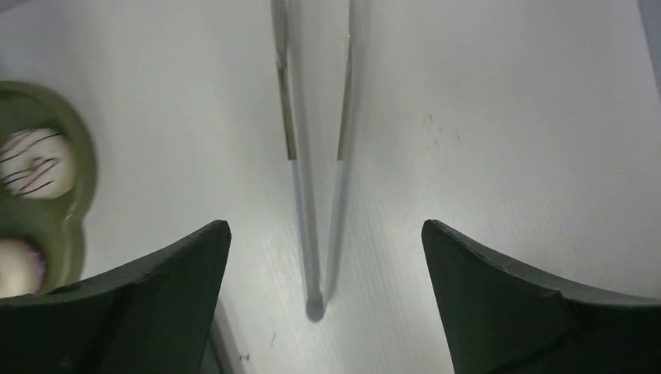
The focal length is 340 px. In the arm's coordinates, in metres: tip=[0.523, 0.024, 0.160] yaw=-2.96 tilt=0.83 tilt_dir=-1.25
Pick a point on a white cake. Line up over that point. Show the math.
White cake: pixel (21, 264)
Where the gripper would land: (352, 195)
Error right in the picture ≈ -0.326 m
Error up in the picture ≈ -0.072 m
Picture right, in the arm's axes = (cos(yaw), sin(yaw)) = (cos(-2.96), sin(-2.96)) = (-0.984, -0.181)
Picture up, in the arm's axes = (-sin(yaw), cos(yaw)) = (0.181, -0.984)
Move = error right × picture right + error up × picture up = -0.326 × (-0.984, -0.181) + (-0.072) × (0.181, -0.984) = (0.308, 0.130) m
New position = tip + move = (0.523, 0.024) + (0.308, 0.130) = (0.831, 0.154) m
Distance to move = √(0.308² + 0.130²) = 0.334 m
Lined up before the move (within 0.02 m)? 0.334 ≥ 0.02, so no
